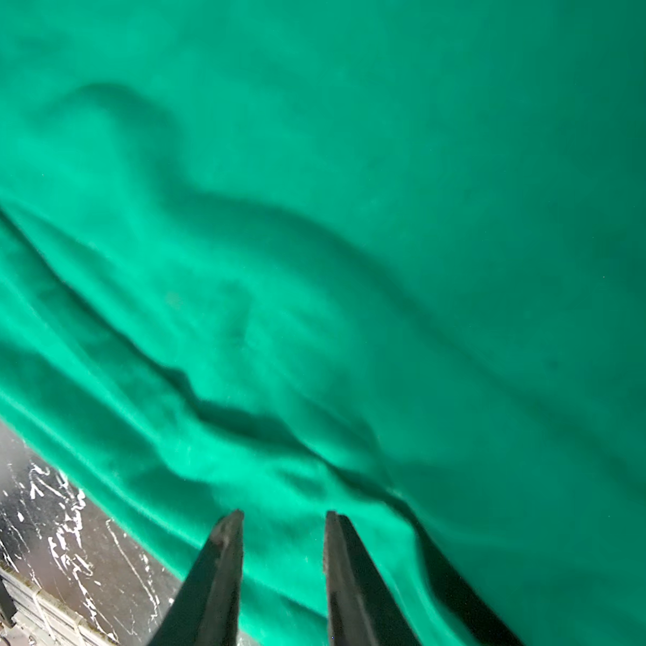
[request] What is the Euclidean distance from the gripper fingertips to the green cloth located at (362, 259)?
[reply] 2.7 inches.
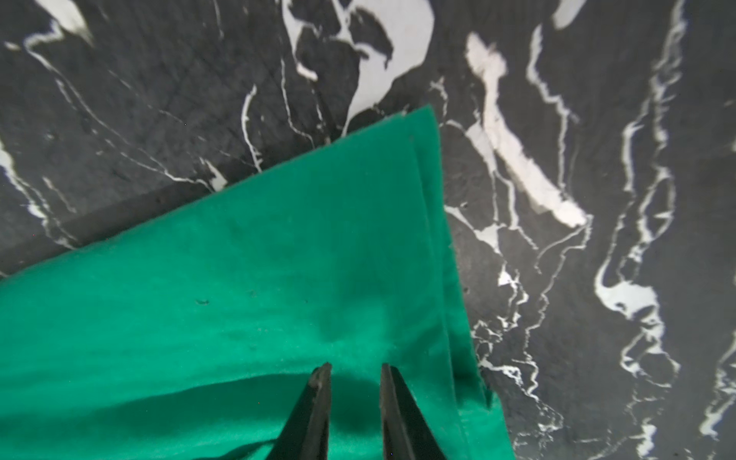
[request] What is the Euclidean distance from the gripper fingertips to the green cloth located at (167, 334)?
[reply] 3.2 inches.
